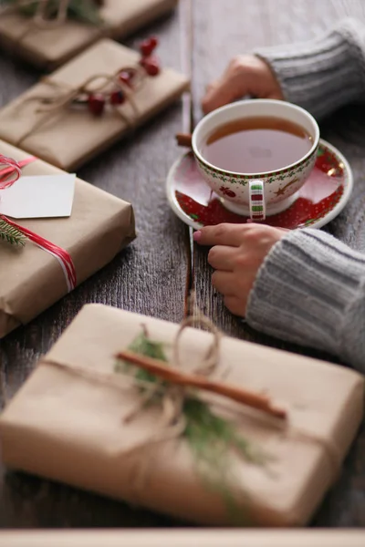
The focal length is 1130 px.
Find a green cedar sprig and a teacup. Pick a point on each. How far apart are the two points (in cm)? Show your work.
Green cedar sprig: at (201, 431), depth ≈ 74.0 cm
Teacup: at (256, 183), depth ≈ 90.0 cm
Offset in the image plane ≈ 18.1 cm
Depth offset = 90.0 - 74.0 = 16.0 cm
Distance = sqrt(offset in the image plane^2 + depth offset^2) = sqrt(18.1^2 + 16.0^2) = 24.2 cm
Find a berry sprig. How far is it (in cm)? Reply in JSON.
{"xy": [124, 80], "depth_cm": 106.2}
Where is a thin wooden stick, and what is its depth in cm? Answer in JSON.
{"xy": [203, 384], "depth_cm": 75.3}
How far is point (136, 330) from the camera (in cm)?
80.8
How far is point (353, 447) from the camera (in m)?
0.786
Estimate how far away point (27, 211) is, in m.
0.915
